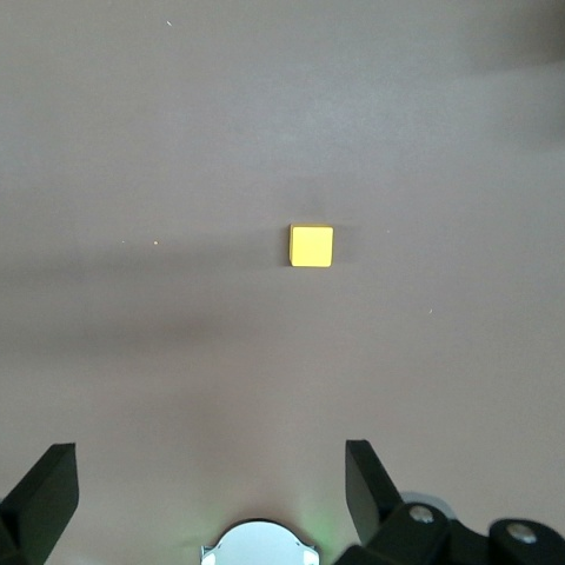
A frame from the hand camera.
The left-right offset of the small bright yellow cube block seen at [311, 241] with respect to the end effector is 10 centimetres right.
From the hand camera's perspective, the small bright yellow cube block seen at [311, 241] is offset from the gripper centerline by 7 centimetres up.
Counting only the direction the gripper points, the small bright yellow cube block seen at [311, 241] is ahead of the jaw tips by 41 centimetres.
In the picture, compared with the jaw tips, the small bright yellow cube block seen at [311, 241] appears higher.
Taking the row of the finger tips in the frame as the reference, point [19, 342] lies above it.
